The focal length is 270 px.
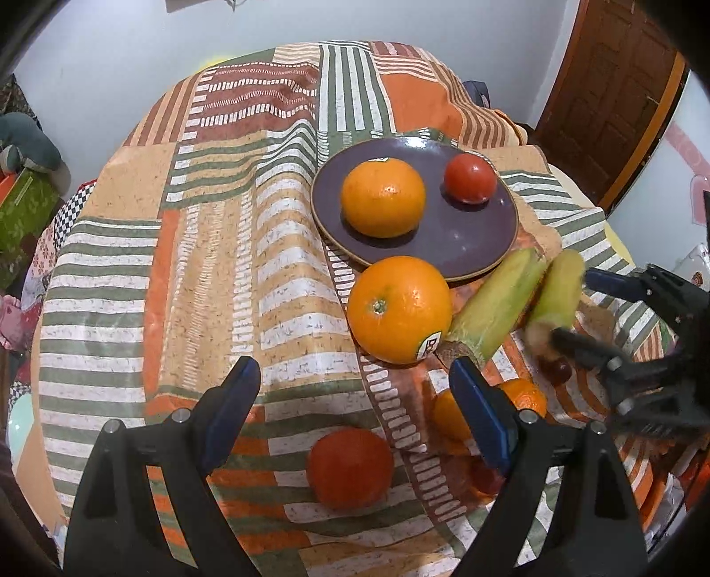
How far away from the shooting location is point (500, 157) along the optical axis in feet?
0.941

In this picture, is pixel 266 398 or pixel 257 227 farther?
pixel 257 227

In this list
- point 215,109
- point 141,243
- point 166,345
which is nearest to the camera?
point 166,345

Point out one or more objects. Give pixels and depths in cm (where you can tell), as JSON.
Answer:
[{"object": "patchwork cloth", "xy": [248, 249], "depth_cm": 21.3}, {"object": "dark wooden door", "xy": [608, 93]}]

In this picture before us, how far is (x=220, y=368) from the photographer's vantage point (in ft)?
0.535

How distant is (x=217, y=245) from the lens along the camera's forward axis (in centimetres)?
22.2

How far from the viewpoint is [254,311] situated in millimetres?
187

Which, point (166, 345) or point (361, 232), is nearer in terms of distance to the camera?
point (166, 345)

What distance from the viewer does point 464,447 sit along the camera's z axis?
0.128 meters

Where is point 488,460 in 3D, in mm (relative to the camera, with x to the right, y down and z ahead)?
(42, 55, 65)

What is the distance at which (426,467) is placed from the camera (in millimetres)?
129

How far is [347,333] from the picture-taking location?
17.1 cm

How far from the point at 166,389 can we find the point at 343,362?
4.55 inches

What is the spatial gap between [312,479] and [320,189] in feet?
0.733

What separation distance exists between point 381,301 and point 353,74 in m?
0.420

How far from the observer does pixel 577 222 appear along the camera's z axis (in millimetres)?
223

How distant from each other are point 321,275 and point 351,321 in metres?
0.045

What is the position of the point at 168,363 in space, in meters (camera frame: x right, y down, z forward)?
(-0.123, 0.051, 0.144)
